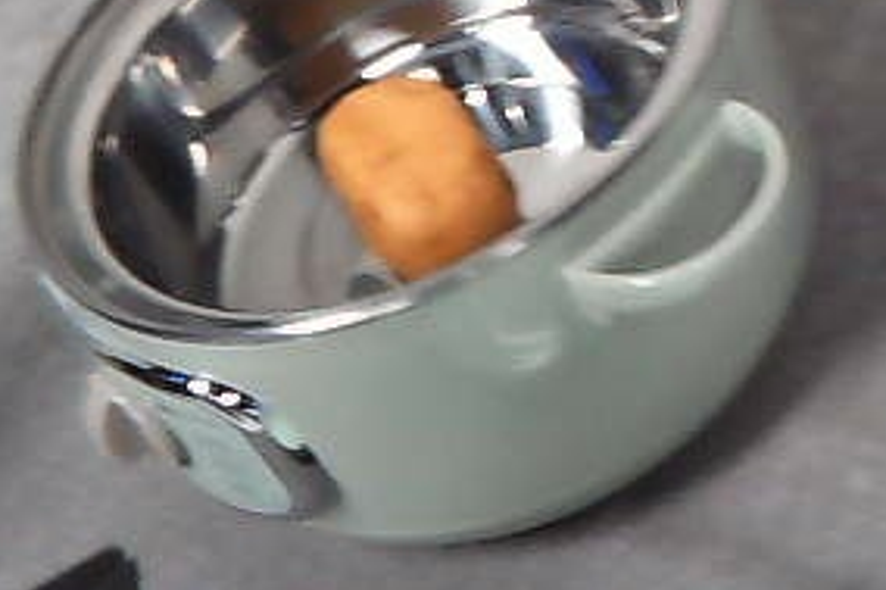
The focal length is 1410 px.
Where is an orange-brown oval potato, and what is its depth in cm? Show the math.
Position in the image: (416, 176)
Edge pixels: (350, 209), (477, 131)
Apparent size = sqrt((477 - 350)^2 + (209 - 131)^2) = 149 px
Real size: about 4.9 cm
Depth = focal length * real size / apparent size = 1410 * 4.9 / 149 = 46.4 cm
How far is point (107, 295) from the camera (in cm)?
40.8
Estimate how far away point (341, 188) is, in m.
0.469
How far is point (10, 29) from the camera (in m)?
0.761
